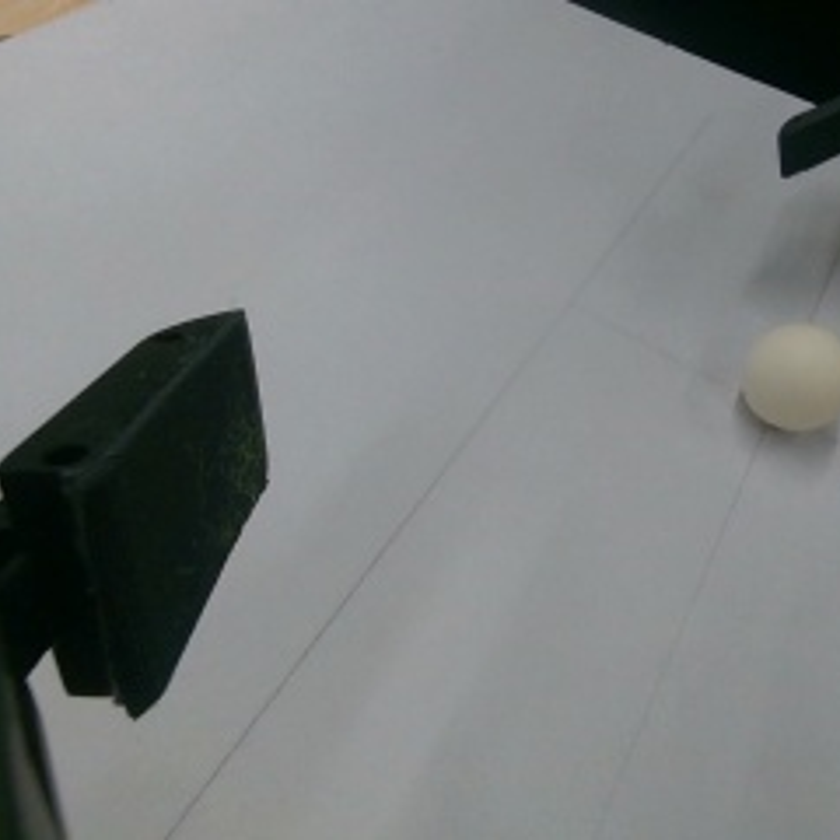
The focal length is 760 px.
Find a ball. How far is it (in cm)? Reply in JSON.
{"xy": [796, 376], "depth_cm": 27.1}
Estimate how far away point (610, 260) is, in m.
0.34
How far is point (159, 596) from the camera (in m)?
0.08
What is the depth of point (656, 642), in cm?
23.2
